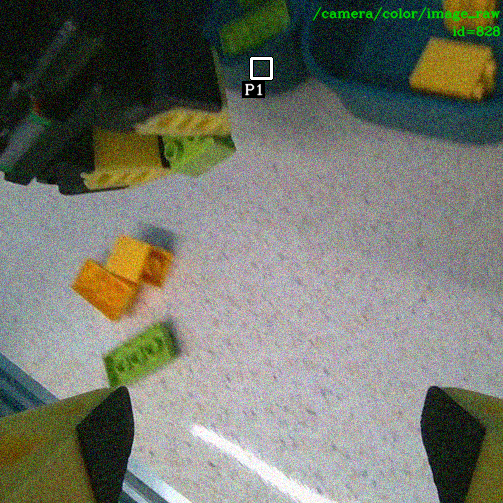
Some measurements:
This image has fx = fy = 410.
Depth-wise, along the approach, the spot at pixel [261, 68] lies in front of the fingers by 25.5 centimeters.
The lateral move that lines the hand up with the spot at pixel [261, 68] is 0.9 centimeters to the left.
